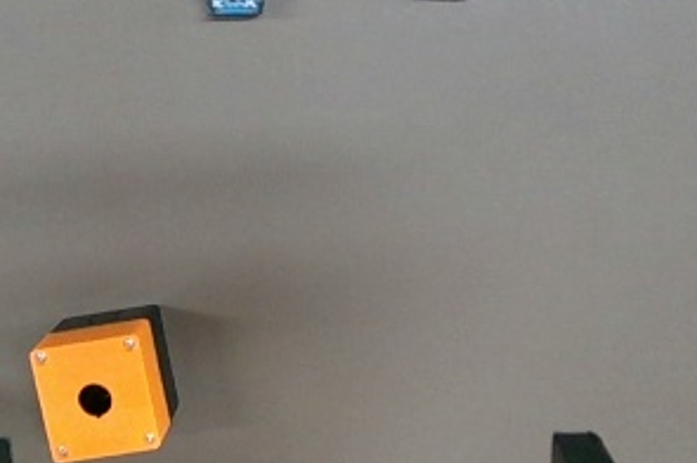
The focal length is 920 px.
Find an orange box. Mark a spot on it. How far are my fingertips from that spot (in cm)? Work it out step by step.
Where the fingertips would meet: at (283, 452), depth: about 16.4 cm
Orange box: at (105, 376), depth: about 58.5 cm
Ahead = object depth - fingertip depth = 58.5 - 16.4 = 42.1 cm
Right of the fingertips: about -14.2 cm
Down from the fingertips: about 10.5 cm
Total distance = sqrt(ahead^2 + right^2 + down^2) = sqrt(42.1^2 + (-14.2)^2 + 10.5^2) = 45.7 cm
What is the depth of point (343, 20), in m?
0.614
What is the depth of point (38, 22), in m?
0.618
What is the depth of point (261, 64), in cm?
61.9
